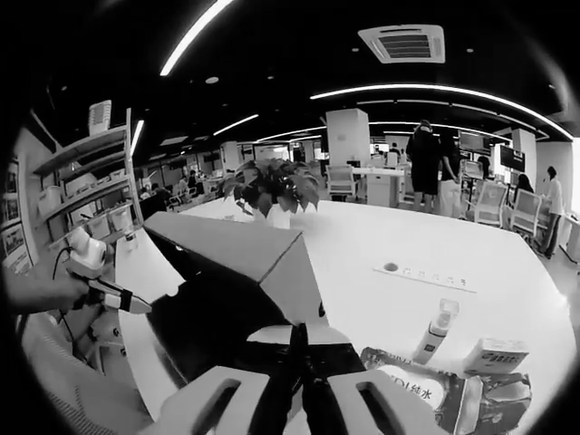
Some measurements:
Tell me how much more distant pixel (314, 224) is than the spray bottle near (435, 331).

The front-to-back separation from the spray bottle near (435, 331) back to pixel (314, 224) is 64.9 centimeters.

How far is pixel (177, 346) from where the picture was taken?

Relative to the camera, pixel (177, 346) sits at a depth of 26.0 centimeters.

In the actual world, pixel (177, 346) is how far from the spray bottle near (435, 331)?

Taking depth into account, pixel (177, 346) and the spray bottle near (435, 331) are 42.0 centimeters apart.

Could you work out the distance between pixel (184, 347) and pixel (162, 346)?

The segment joining pixel (184, 347) and pixel (162, 346) has a length of 8.9 centimeters.

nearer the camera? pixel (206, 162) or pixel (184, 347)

Pixel (206, 162) and pixel (184, 347) differ in depth, and the closer of them is pixel (184, 347).

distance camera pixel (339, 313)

The camera's distance to pixel (339, 313) comes out to 34.8 centimeters.

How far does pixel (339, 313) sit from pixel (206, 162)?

The real-world distance between pixel (206, 162) and pixel (339, 313) is approximately 701.0 centimeters.

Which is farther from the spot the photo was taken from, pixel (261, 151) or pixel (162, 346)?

Seen from the camera, of pixel (261, 151) and pixel (162, 346) the further one is pixel (261, 151).

